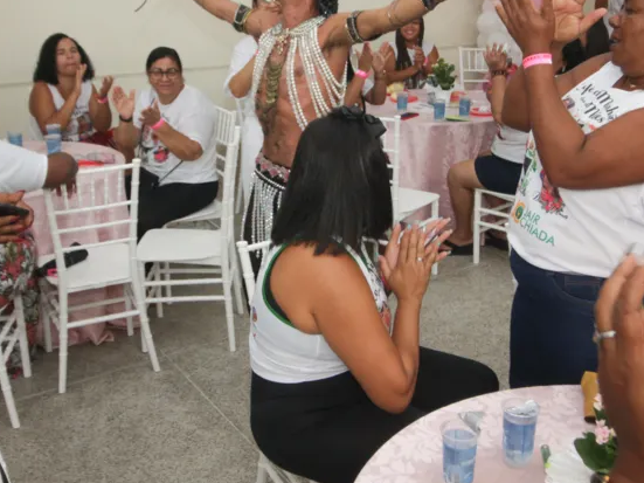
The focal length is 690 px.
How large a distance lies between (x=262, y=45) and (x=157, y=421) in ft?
5.07

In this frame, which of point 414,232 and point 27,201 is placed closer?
point 414,232

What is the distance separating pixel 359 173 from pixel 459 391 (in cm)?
76

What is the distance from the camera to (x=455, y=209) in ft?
14.1

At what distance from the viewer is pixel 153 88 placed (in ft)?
13.0

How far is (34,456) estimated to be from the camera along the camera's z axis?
99.5 inches

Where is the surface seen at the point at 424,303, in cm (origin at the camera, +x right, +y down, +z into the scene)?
(54, 32, 365)

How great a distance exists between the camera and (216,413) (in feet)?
9.02

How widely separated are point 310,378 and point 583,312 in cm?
65

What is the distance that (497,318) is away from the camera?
3.47 metres

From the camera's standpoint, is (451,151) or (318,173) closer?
(318,173)

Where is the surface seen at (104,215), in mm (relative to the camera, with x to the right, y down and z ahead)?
(-1021, -122, 3237)

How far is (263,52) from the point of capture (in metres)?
2.73

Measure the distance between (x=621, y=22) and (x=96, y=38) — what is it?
4.49m

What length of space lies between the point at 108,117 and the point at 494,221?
2.54 m

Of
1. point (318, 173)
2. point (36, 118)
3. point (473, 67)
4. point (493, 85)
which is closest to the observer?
point (318, 173)

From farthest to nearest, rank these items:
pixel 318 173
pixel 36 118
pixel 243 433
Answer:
pixel 36 118, pixel 243 433, pixel 318 173

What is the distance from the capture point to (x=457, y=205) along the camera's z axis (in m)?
4.26

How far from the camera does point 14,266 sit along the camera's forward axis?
2.66 meters

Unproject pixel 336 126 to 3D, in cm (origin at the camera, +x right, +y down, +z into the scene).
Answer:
(3, -27, 159)

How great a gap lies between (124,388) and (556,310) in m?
1.98

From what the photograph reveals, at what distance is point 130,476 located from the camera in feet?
7.92

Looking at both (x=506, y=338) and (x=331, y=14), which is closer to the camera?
(x=331, y=14)
